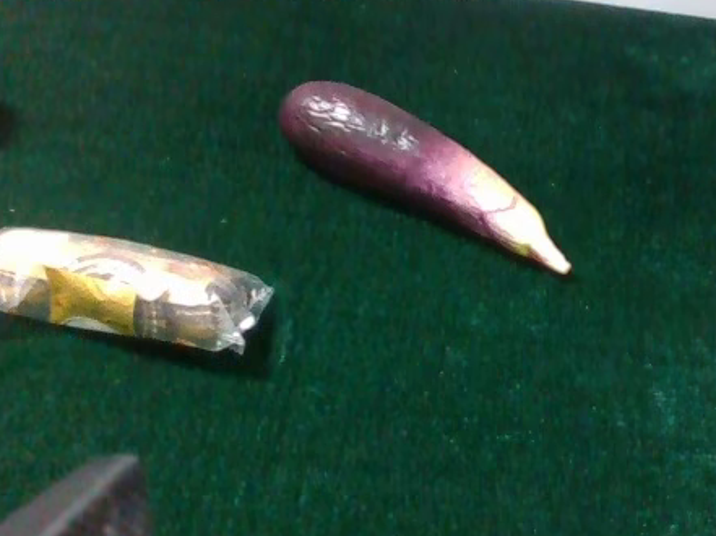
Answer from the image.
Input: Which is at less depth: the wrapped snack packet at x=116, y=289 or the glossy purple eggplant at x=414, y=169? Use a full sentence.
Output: In the comparison between the wrapped snack packet at x=116, y=289 and the glossy purple eggplant at x=414, y=169, the closer to the camera is the wrapped snack packet.
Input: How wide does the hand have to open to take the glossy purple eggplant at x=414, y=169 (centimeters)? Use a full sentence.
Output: The physical width of the glossy purple eggplant at x=414, y=169 comes out to 4.1 centimeters.
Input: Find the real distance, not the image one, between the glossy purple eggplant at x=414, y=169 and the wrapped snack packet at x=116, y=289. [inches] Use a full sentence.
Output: A straight line from the glossy purple eggplant at x=414, y=169 to the wrapped snack packet at x=116, y=289 would be 6.0 inches long.
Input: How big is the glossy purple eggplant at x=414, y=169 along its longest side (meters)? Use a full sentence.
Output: The span of the glossy purple eggplant at x=414, y=169 along its longest direction is 0.145 meters.
